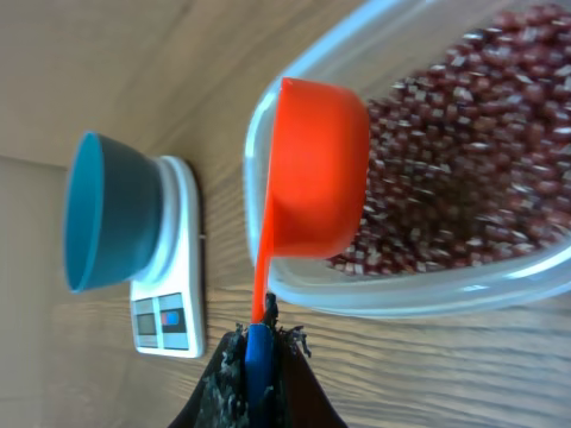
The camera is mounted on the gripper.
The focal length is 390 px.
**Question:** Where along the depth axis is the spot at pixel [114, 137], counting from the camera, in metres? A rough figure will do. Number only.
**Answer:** 0.70

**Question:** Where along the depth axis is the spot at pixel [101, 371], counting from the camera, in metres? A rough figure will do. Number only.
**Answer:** 0.61

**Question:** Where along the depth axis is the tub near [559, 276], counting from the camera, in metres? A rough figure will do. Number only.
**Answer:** 0.10

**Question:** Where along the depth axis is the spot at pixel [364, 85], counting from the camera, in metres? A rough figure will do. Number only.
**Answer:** 0.19

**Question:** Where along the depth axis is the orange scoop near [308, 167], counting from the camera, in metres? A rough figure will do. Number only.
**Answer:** 0.11

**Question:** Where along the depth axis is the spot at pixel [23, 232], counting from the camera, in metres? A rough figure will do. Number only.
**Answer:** 1.01

